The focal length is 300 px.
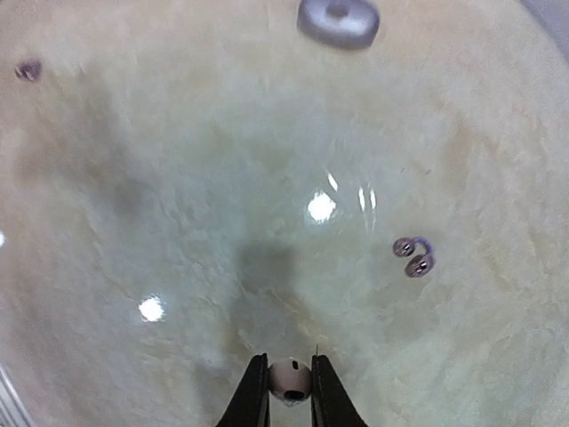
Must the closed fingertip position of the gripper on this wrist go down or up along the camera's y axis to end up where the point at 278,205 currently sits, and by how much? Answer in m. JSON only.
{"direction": "up", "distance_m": 0.057}

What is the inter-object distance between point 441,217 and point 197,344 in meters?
0.20

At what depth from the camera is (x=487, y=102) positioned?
0.672ft

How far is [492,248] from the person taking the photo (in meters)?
0.20

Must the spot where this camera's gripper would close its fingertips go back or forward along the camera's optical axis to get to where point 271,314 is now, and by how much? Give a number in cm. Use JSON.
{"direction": "forward", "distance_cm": 10.4}

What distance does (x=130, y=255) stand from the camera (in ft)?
0.67

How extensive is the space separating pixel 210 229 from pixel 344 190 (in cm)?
9.5

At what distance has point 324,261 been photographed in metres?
0.20

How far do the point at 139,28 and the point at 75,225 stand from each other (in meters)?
0.18

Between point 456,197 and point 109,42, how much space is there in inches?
12.91

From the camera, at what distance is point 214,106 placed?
211 mm

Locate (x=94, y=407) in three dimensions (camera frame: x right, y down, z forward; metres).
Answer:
(-0.170, 0.173, 0.193)

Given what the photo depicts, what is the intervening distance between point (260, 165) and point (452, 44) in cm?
19.9

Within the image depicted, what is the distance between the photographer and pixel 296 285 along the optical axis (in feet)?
0.65

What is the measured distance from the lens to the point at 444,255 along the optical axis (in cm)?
19.6

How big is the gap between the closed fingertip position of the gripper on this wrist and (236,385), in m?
0.13

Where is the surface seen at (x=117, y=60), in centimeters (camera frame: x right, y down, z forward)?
(-15.0, -13.6, 21.9)

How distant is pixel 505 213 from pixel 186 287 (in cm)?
24.9

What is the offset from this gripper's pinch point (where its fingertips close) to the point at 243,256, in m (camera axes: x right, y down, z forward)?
(-0.030, -0.023, 0.108)

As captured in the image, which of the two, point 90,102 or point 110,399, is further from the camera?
point 90,102

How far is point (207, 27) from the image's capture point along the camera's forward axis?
217mm

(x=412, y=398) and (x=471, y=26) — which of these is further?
(x=471, y=26)

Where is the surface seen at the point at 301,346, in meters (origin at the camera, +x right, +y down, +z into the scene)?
(0.011, 0.092, 0.194)

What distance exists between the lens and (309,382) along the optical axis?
85 mm
